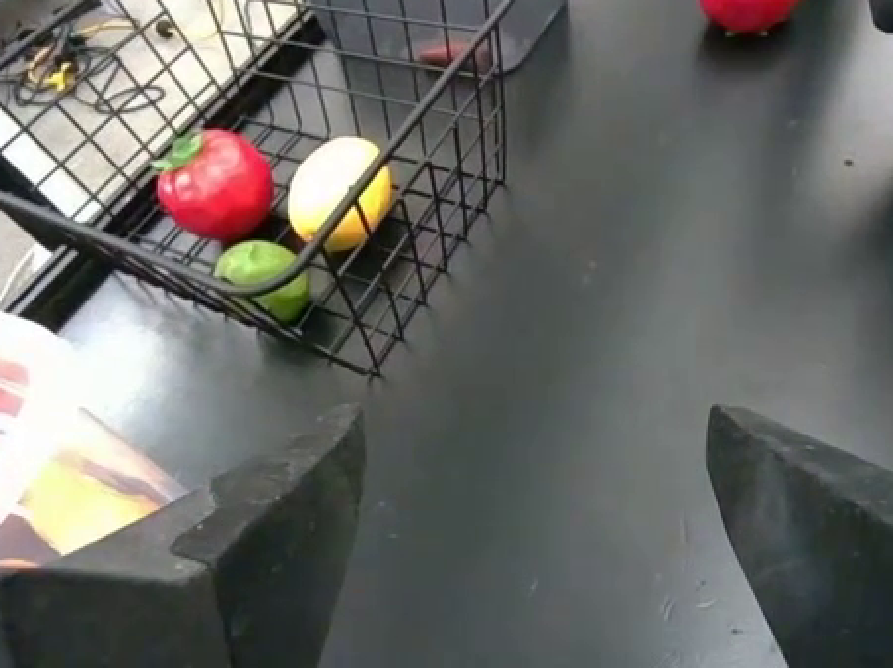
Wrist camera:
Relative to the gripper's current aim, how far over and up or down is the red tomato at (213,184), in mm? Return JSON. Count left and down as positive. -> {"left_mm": 173, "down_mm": -1}
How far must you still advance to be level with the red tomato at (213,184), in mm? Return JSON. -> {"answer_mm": 293}
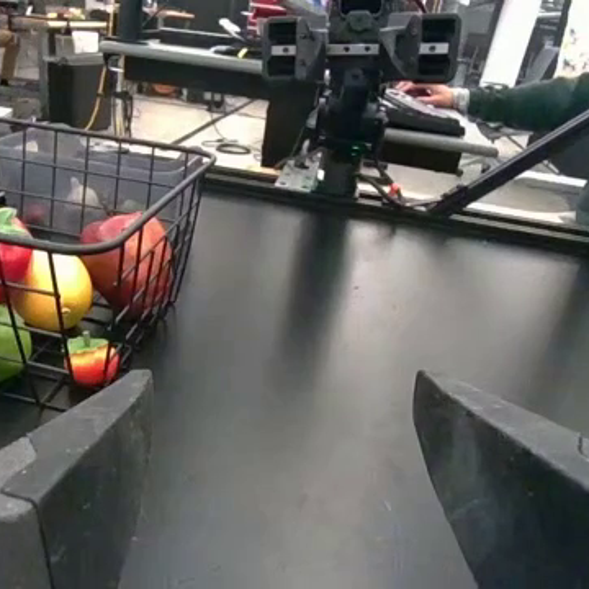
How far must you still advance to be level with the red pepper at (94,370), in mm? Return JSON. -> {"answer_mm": 201}
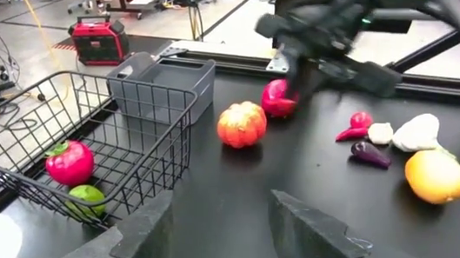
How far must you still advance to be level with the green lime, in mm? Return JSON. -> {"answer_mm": 239}
